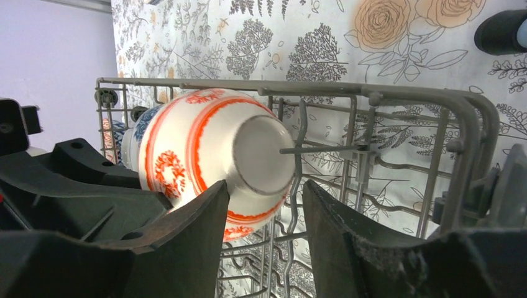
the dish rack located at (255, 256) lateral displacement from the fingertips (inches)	left: 0.5
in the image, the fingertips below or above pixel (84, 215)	above
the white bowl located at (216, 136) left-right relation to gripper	left
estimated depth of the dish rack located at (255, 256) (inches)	12.2
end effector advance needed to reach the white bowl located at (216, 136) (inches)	0.7
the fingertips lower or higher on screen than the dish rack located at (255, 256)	higher
